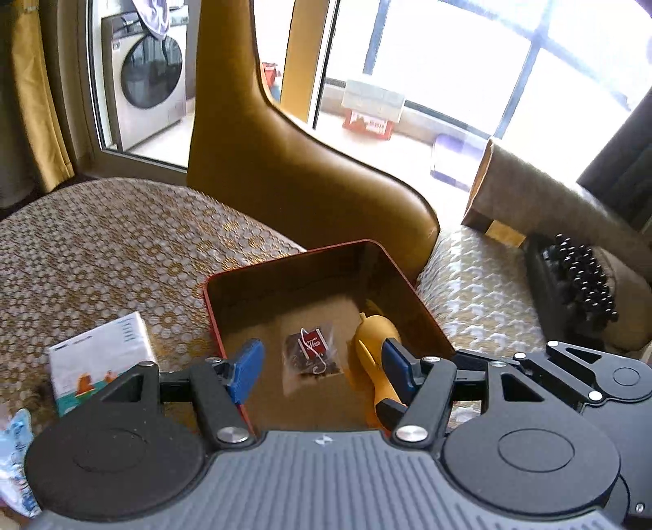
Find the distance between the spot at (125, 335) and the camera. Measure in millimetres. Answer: about 237 millimetres
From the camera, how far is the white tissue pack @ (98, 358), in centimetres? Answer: about 21.3 centimetres
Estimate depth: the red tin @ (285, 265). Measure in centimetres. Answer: about 28.5 centimetres
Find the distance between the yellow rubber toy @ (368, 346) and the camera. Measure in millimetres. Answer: about 259 millimetres
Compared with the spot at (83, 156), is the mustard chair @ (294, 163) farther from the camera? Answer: nope
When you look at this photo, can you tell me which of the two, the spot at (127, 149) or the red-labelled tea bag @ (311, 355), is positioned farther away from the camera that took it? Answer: the spot at (127, 149)
